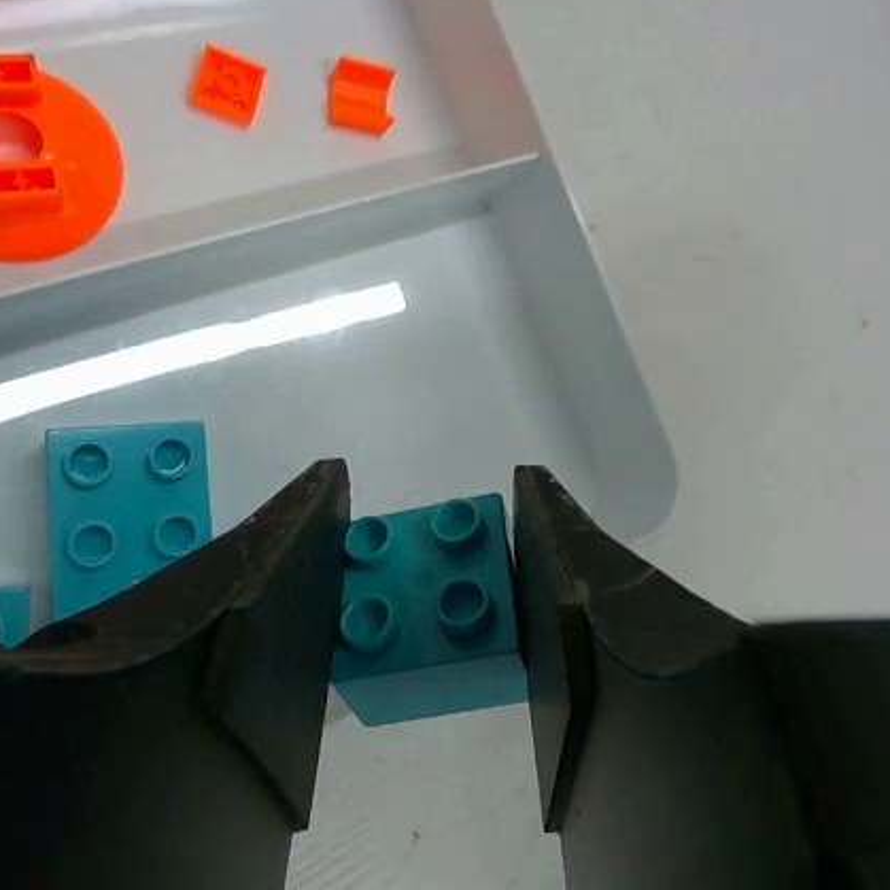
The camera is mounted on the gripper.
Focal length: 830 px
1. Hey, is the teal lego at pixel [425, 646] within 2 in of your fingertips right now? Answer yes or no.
Yes
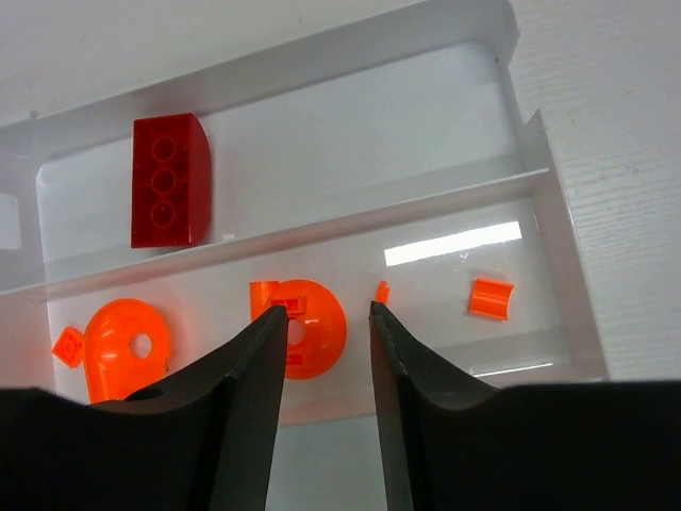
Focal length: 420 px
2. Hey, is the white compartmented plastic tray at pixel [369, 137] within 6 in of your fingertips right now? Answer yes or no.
Yes
